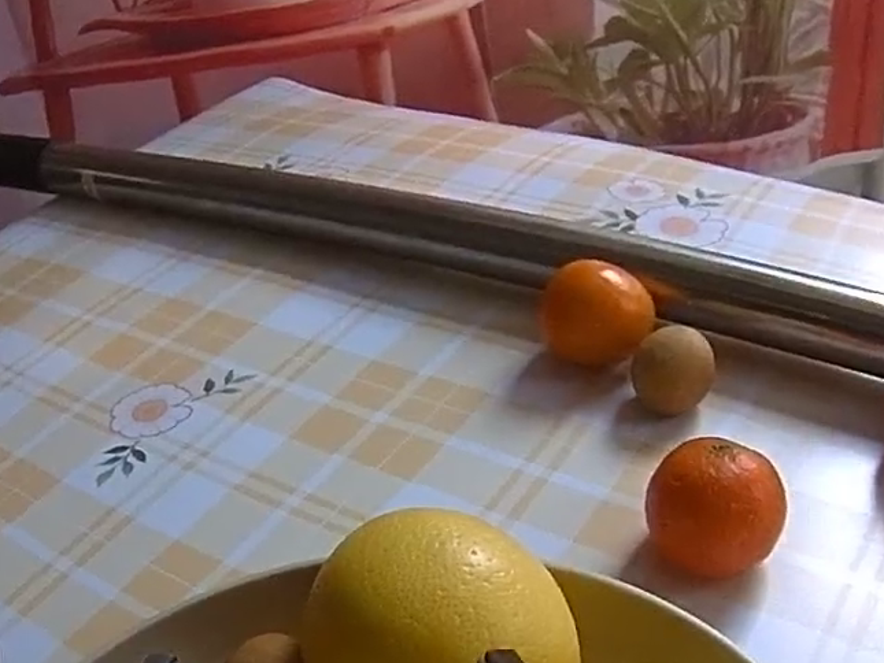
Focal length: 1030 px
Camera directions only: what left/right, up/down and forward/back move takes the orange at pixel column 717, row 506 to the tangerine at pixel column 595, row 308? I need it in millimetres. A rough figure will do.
left 12mm, up 59mm and forward 79mm
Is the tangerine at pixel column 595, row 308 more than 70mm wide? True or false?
false
